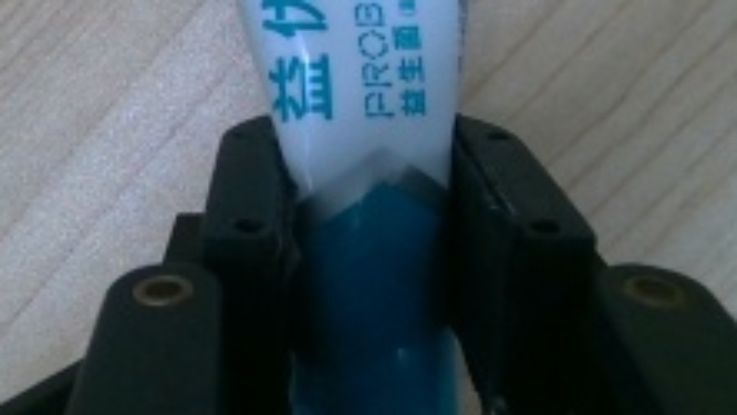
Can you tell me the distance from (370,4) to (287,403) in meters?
0.046

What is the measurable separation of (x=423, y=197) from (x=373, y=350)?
18 mm

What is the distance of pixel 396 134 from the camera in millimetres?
84

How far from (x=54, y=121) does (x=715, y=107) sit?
103 mm

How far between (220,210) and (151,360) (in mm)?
20

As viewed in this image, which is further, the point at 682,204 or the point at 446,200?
the point at 682,204

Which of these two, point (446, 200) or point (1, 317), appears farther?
point (1, 317)

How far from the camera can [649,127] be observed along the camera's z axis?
0.114 metres

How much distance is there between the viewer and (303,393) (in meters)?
0.083

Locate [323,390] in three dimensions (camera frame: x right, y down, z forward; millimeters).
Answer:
(-5, 20, 83)

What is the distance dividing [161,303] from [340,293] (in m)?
0.022

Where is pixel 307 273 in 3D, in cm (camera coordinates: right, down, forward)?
(-0.7, 0.7, 8.3)

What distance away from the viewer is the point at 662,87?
4.43 inches

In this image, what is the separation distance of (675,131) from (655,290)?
0.155 feet

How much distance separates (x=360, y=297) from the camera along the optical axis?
0.083m

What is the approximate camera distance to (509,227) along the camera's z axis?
0.075 m

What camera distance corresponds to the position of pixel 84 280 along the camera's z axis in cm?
11.7

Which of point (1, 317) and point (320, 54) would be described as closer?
point (320, 54)

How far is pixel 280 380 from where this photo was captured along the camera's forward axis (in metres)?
0.078

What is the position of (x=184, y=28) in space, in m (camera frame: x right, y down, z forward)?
(-0.029, -0.028, 0.110)

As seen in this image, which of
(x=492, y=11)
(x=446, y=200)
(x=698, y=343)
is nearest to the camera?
(x=698, y=343)

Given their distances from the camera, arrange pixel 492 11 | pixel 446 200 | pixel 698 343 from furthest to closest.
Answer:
pixel 492 11 → pixel 446 200 → pixel 698 343

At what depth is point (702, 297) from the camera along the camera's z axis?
7.3cm
